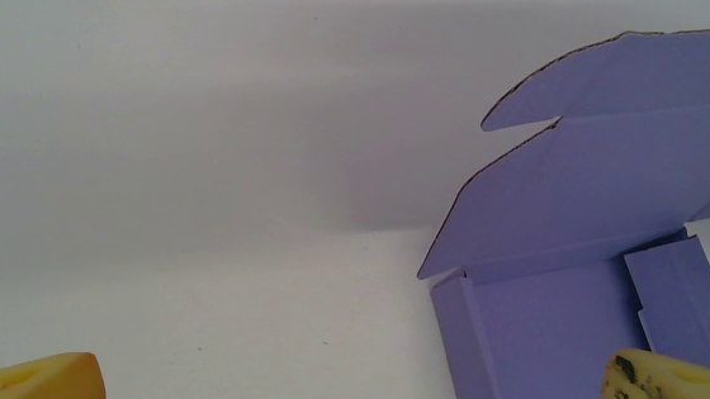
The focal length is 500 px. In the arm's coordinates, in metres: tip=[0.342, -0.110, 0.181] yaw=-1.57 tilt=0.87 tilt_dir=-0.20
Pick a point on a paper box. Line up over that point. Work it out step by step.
Paper box: at (568, 252)
Going straight down, the gripper lands at: (278, 388)
Error right in the picture ≈ 0.154 m
Error up in the picture ≈ 0.071 m
Picture right, in the arm's axes = (cos(yaw), sin(yaw)) = (cos(-1.57), sin(-1.57)) = (0.001, -1.000)
Picture up, in the arm's axes = (-sin(yaw), cos(yaw)) = (1.000, 0.001)
Move = error right × picture right + error up × picture up = 0.154 × (0.001, -1.000) + 0.071 × (1.000, 0.001) = (0.071, -0.154) m
Target = tip + move = (0.342, -0.110) + (0.071, -0.154) = (0.413, -0.264) m
Distance to move = √(0.071² + (-0.154)²) = 0.170 m
Lined up already (within 0.02 m)? 0.170 ≥ 0.02, so no
